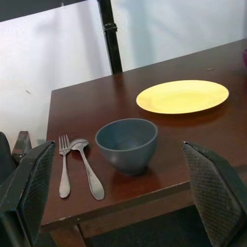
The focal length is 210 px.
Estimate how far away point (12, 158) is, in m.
0.969
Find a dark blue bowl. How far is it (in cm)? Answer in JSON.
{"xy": [126, 145], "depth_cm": 34.3}
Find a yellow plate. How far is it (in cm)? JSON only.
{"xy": [182, 96], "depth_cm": 51.3}
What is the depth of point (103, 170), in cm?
34.0
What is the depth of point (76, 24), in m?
1.088
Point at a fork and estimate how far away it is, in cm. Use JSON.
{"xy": [64, 166], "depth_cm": 36.7}
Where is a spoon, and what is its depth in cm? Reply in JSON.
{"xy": [87, 168], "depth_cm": 34.2}
